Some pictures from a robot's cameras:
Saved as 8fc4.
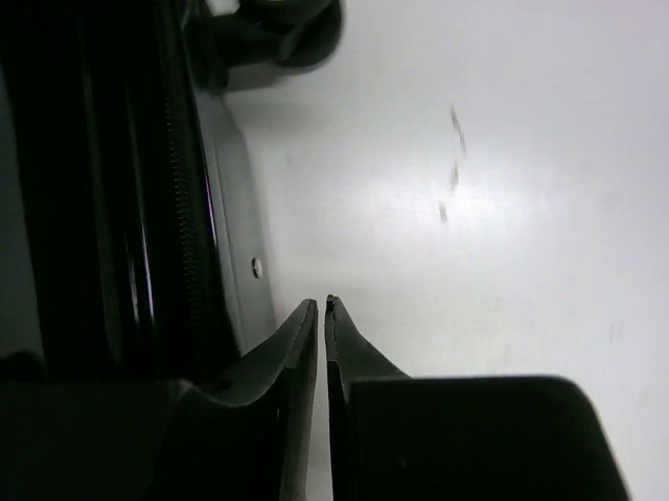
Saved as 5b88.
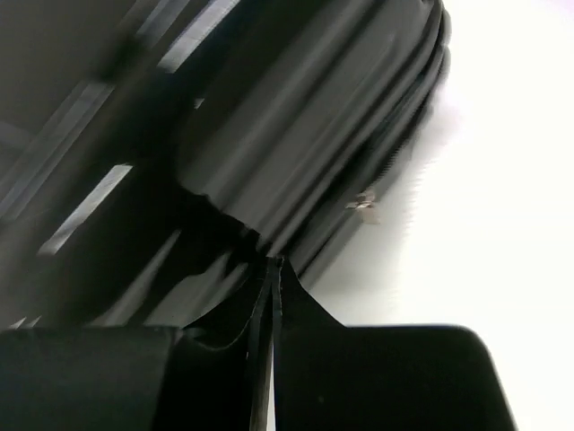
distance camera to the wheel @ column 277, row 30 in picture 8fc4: 17.4 centimetres.
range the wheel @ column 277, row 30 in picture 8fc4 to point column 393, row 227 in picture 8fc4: 11.4 centimetres.
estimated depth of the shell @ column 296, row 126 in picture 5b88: 13.9 centimetres.
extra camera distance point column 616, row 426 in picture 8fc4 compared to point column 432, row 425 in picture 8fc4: 19.8 centimetres.
